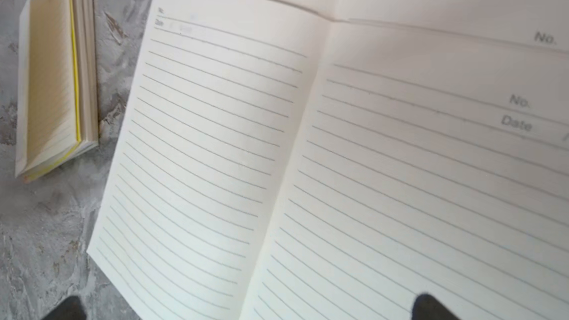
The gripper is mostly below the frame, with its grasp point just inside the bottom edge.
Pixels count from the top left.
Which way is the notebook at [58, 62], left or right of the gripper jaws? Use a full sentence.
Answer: Relative to my fingers, the notebook at [58, 62] is on my left.
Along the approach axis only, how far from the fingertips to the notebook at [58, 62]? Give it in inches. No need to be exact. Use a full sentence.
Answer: The axial distance from the jaws to the notebook at [58, 62] is 11 inches.
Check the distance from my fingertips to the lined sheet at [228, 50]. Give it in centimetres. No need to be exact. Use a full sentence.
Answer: From the fingertips, the distance to the lined sheet at [228, 50] comes to 16 centimetres.
